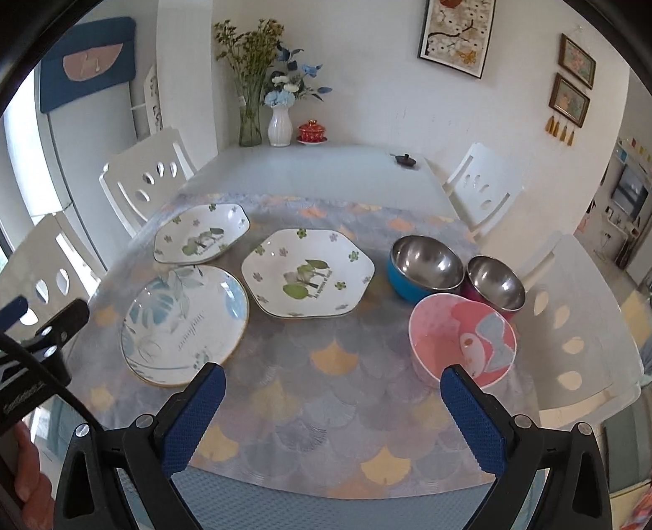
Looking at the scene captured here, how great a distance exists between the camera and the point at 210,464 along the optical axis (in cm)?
19.4

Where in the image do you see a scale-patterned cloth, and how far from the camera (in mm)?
(328,397), 268 mm

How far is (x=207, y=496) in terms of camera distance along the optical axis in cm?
16.5

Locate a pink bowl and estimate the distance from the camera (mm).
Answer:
(464, 339), 315 mm

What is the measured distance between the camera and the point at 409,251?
1.299 feet

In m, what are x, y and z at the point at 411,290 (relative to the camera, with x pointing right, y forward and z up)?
(0.117, 0.340, -0.034)

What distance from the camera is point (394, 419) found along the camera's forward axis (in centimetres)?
25.0

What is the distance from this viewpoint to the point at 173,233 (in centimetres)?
44.8

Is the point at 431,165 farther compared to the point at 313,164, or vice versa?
the point at 431,165

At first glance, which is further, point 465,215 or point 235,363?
point 465,215

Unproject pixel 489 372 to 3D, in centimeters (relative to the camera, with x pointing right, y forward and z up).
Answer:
(19.8, 24.5, -12.4)

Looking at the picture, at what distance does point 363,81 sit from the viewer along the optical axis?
2.566ft

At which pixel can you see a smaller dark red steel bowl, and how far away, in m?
(495,288), 0.366 m

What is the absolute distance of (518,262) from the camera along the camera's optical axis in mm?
559

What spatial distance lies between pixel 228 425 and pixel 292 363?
11.0cm

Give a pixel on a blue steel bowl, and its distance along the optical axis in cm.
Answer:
[424,267], 39.3 cm

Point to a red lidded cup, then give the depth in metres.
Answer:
(312, 131), 0.862 metres

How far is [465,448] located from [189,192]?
79.5 centimetres

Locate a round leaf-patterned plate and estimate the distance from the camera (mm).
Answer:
(185, 324), 318 mm

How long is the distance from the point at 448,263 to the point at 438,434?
9.96 inches

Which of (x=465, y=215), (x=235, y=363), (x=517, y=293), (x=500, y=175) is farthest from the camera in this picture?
(x=465, y=215)

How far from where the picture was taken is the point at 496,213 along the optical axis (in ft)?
1.909

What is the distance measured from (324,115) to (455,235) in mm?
694
